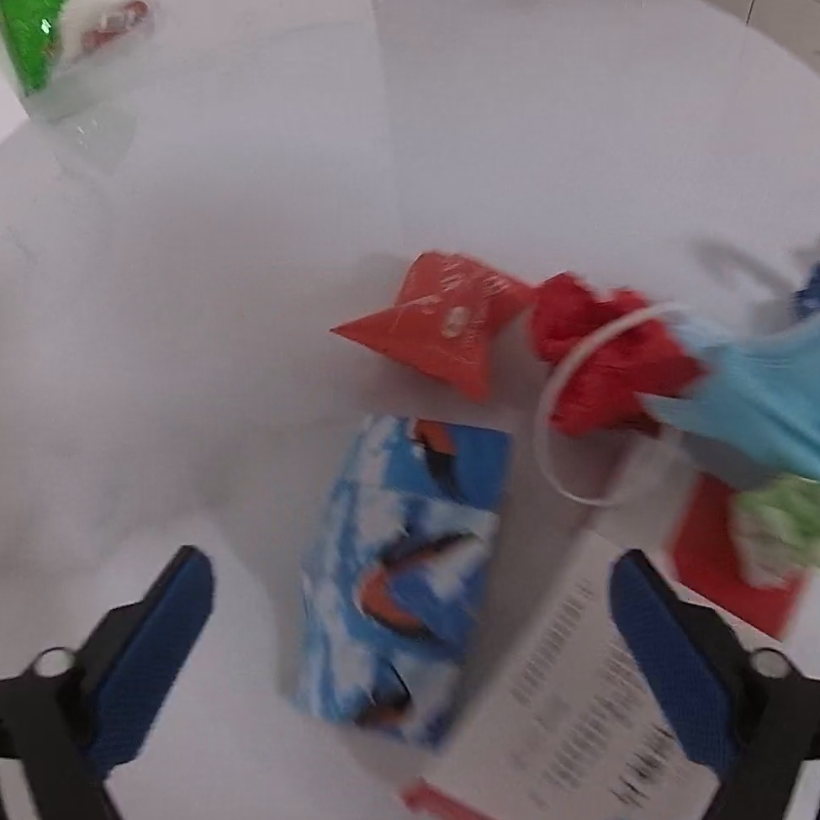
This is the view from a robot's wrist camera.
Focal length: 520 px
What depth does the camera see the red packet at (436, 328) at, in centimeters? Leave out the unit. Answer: 17.1
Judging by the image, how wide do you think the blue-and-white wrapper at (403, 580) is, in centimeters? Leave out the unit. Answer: 5.2
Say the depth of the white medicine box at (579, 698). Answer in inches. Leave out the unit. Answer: 4.9
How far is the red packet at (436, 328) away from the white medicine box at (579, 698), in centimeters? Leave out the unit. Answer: 12.4
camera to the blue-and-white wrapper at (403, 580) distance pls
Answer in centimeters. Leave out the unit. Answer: 13.3
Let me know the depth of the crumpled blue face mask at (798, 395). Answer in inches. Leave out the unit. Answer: 5.1
